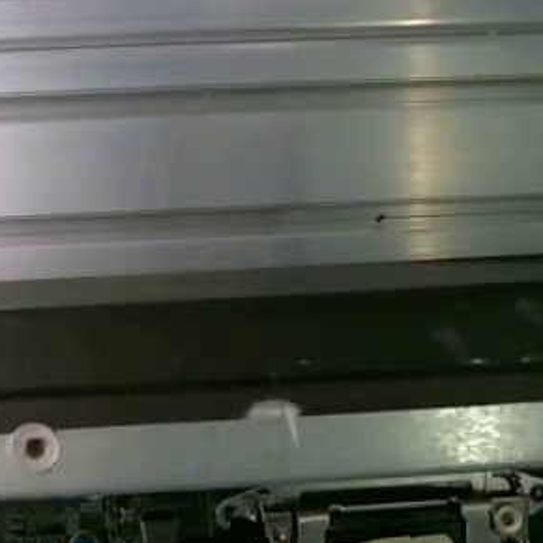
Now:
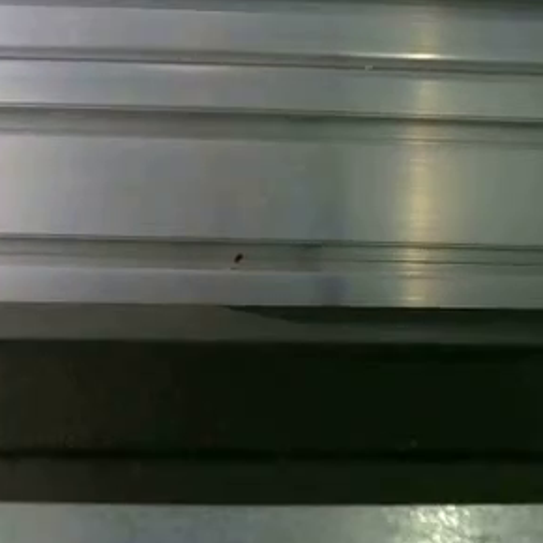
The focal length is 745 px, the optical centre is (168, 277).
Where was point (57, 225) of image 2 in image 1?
[219, 197]
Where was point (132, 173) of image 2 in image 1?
[285, 144]
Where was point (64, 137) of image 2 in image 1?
[221, 115]
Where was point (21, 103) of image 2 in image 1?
[180, 85]
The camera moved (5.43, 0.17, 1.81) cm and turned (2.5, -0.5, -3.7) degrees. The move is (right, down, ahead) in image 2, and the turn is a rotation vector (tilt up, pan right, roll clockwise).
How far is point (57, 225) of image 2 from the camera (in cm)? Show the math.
In image 1: (219, 197)
Lens distortion: small
Without the rotation = (219, 197) rotated by (-2.5, 0.5, 3.7) degrees = (229, 233)
Parallax in x = 229 - 57 = 172 px
Pixels from centre = 229 - 168 = 61 px
Depth = (focal length · move right - pixels from centre · move ahead) / parallax = (745 · 5.43 - 61 · 1.81) / 172 = (4045.35 - 110.41) / 172 = 3934.94 / 172 = 22.9 cm
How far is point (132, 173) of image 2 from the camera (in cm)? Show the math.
In image 1: (285, 144)
Lens distortion: small
Without the rotation = (285, 144) rotated by (-2.5, 0.5, 3.7) degrees = (298, 185)
Parallax in x = 298 - 132 = 166 px
Pixels from centre = 298 - 168 = 130 px
Depth = (focal length · move right - pixels from centre · move ahead) / parallax = (745 · 5.43 - 130 · 1.81) / 166 = (4045.35 - 235.3) / 166 = 3810.05 / 166 = 23.0 cm
